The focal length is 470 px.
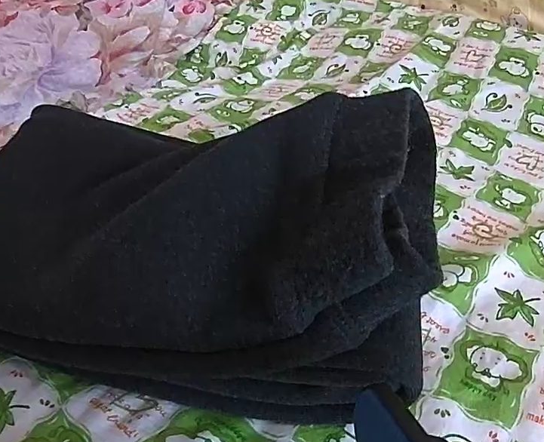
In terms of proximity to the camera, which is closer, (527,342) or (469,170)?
(527,342)

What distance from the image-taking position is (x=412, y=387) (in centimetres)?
15.5

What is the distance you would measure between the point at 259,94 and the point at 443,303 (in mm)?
264

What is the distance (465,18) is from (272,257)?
389 mm

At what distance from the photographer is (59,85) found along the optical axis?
442mm

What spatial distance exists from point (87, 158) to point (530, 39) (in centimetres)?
39.3

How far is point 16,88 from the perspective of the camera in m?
0.413

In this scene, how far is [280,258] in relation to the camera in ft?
0.481

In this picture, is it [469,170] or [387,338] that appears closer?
[387,338]

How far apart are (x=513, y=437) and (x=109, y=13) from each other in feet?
1.730

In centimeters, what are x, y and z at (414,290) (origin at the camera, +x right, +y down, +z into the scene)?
(4.6, 2.1, 14.1)

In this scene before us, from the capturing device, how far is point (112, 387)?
0.183 metres

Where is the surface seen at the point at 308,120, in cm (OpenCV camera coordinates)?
(1.5, -3.9, 18.0)

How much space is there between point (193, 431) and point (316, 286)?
0.264 feet

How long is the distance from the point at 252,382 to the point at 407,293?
6.6 cm

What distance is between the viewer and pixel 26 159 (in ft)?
0.723

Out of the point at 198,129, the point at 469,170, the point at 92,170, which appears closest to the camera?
the point at 92,170

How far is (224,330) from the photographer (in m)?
0.144

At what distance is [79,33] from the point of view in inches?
17.72

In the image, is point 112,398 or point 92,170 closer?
point 112,398

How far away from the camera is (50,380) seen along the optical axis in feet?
0.601

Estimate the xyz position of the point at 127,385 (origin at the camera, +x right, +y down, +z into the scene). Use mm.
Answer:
(-59, 69, 179)

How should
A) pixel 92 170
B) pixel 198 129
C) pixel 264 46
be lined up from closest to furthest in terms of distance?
pixel 92 170, pixel 198 129, pixel 264 46
